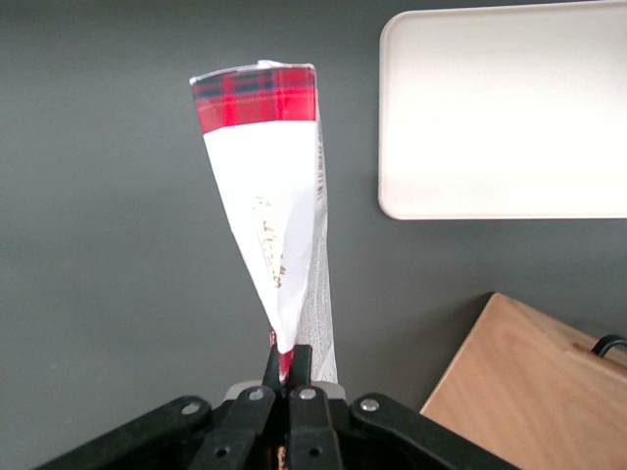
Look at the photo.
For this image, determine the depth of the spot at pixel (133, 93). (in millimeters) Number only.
533
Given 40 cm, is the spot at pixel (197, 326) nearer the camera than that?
No
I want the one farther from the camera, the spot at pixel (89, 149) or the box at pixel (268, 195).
spot at pixel (89, 149)
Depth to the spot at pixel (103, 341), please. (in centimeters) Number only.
63.9
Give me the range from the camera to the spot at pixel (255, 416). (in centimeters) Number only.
10.4
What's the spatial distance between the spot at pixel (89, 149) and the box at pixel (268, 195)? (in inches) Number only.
21.6
